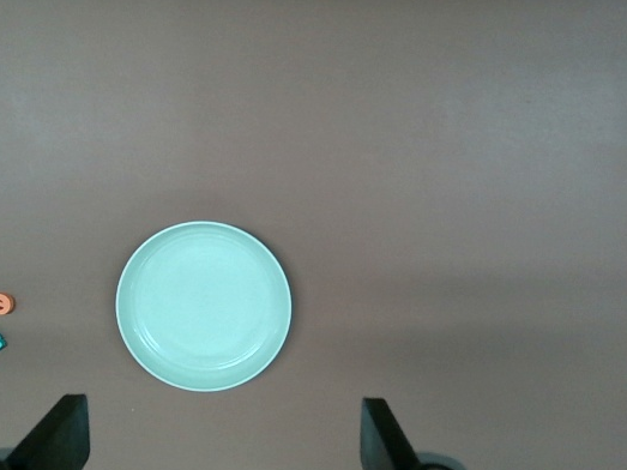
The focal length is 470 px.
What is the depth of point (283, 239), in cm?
54.1
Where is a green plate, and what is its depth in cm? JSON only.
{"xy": [204, 296], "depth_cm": 54.5}
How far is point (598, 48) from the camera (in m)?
0.511
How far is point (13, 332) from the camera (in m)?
0.560
